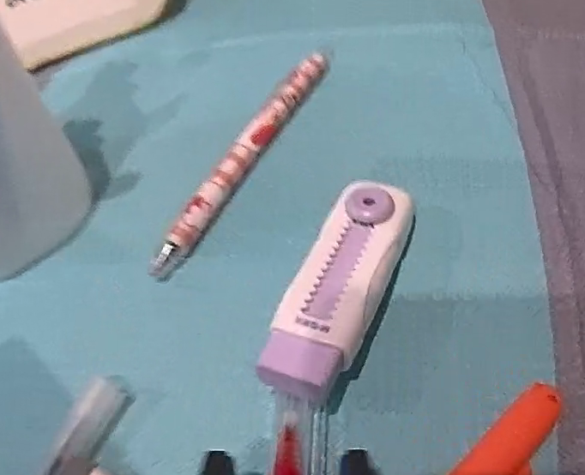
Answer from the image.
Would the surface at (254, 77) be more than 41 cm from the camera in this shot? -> nope
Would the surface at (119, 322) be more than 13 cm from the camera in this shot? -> yep
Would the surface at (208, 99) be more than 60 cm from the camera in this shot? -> nope
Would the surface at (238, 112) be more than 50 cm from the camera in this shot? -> nope
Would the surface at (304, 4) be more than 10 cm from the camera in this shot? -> yep
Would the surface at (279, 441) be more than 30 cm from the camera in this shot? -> nope
